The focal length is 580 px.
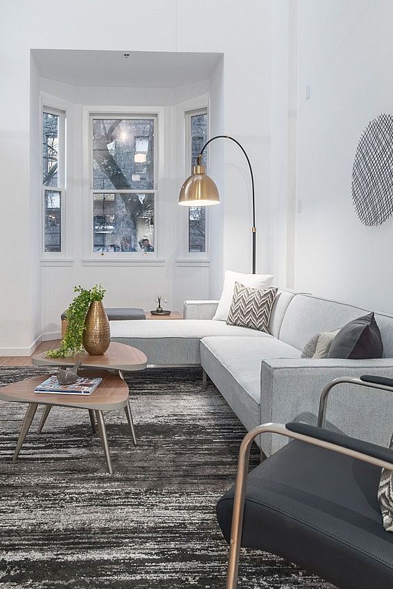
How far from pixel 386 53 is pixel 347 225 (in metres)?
1.09

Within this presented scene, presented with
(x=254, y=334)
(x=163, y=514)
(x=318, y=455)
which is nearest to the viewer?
(x=318, y=455)

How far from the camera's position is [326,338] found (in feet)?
9.85

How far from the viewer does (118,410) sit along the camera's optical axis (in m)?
3.74

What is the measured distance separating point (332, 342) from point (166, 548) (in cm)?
129

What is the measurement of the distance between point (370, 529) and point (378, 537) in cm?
4

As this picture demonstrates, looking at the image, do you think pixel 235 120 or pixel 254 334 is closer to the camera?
pixel 254 334

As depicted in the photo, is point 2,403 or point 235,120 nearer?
point 2,403

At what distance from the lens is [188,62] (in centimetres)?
589

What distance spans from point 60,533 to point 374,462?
1.25m

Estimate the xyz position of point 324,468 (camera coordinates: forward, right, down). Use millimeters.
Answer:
(1799, 373, 510)

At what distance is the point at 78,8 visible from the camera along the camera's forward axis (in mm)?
5385

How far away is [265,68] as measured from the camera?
18.8 ft

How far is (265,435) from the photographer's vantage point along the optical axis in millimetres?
2517

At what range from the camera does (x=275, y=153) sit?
5.58m

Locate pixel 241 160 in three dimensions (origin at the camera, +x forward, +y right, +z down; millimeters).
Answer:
(5738, 432, -1317)

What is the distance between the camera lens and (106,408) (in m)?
2.50

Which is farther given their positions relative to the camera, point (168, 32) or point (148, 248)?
point (148, 248)

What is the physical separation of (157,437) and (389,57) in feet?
8.00

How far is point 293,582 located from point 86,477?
106 cm

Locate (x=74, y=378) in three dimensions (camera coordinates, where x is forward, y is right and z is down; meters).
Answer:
(2.84, -0.60, 0.41)

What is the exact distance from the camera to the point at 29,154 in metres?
5.46

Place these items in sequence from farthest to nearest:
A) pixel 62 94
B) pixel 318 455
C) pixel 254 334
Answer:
pixel 62 94 → pixel 254 334 → pixel 318 455
